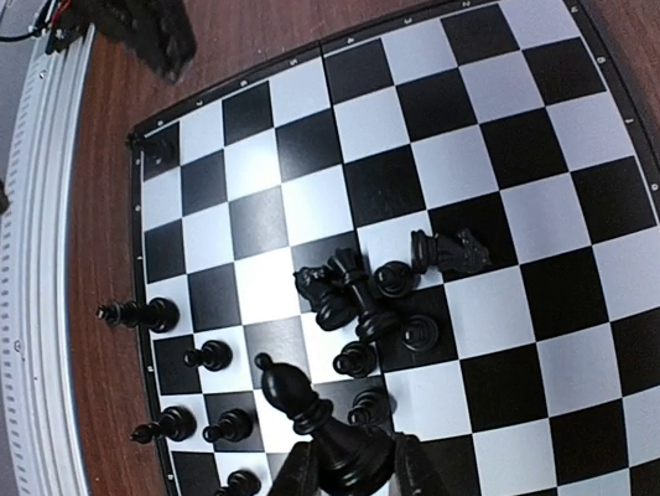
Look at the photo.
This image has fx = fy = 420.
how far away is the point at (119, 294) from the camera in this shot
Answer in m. 0.256 m
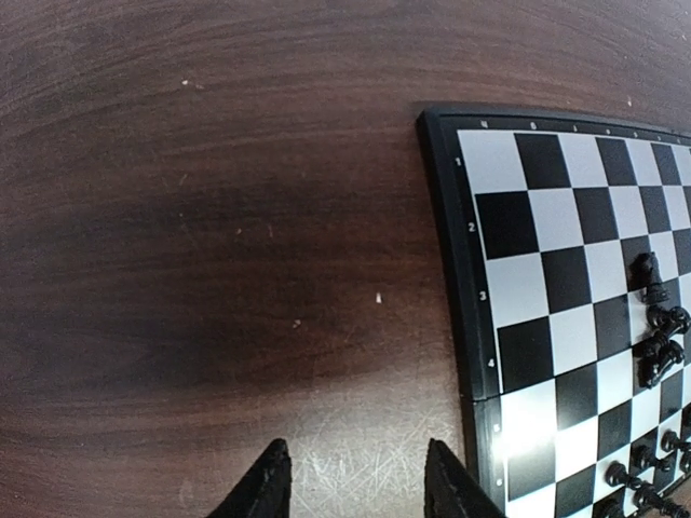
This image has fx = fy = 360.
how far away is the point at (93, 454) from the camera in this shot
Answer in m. 0.141 m
